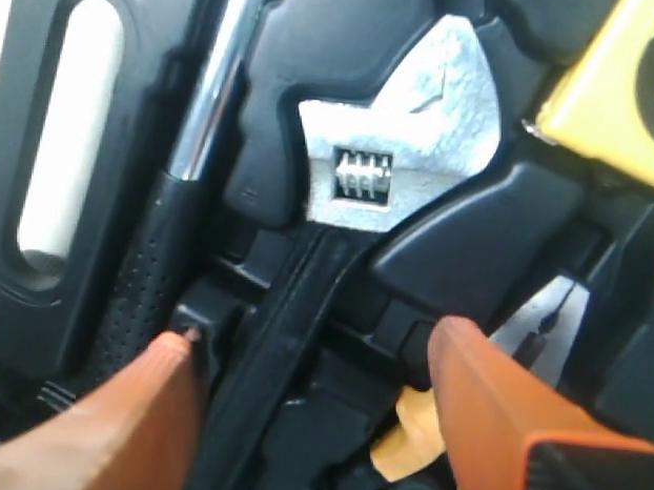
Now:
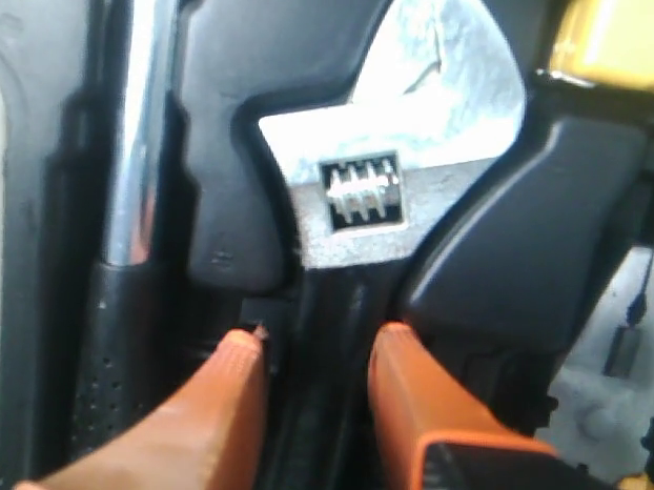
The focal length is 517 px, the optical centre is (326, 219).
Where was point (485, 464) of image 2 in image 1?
on the gripper
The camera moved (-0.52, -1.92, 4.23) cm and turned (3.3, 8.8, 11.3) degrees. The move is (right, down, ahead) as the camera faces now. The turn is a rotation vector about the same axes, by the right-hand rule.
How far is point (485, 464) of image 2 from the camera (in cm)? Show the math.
In image 1: it moves with the camera, so can't triangulate
Depth by eye: about 6.5 cm
